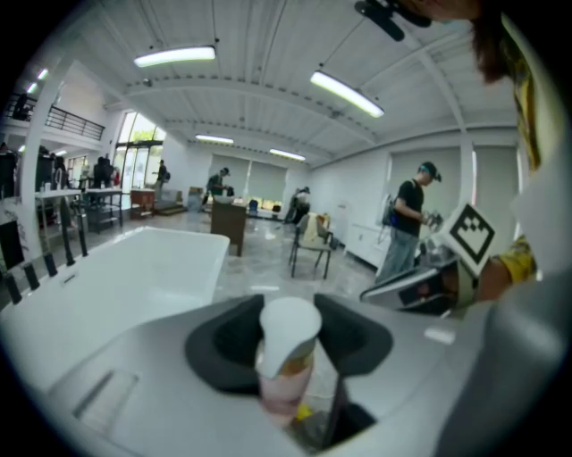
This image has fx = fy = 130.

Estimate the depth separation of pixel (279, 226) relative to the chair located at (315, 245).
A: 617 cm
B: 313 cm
B
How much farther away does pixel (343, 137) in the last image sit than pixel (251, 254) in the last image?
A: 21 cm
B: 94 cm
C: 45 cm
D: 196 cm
B
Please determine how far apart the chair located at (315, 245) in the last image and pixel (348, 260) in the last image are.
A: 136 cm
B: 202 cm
A
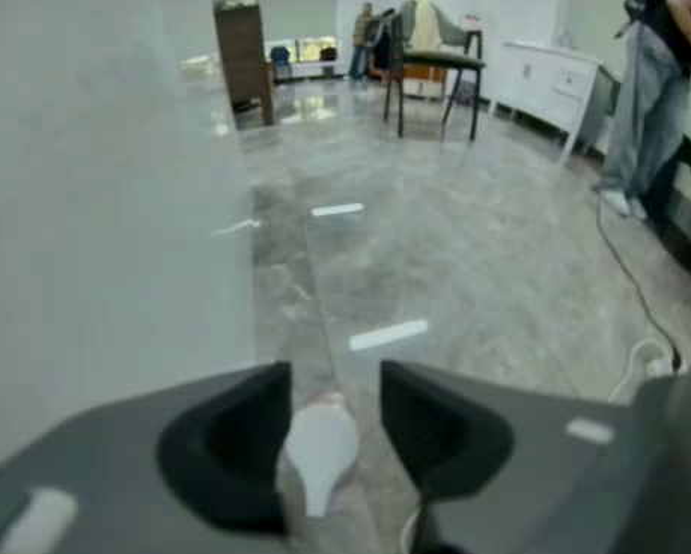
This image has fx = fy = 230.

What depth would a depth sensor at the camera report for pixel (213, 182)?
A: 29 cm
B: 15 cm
A
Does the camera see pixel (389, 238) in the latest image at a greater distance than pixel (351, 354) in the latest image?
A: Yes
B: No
A
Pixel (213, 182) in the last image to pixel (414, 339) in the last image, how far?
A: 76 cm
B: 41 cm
B
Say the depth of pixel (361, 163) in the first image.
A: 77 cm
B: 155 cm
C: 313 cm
C
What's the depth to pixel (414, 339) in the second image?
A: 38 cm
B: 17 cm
A
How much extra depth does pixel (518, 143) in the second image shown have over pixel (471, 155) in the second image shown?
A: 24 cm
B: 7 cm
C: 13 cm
A
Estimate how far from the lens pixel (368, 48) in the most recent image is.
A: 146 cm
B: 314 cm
B
